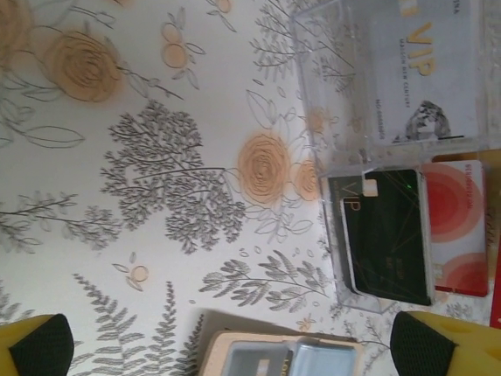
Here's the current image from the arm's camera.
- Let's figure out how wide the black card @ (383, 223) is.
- ~4.6 cm
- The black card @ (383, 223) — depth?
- ~21.5 cm
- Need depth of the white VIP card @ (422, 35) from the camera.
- ~19.2 cm
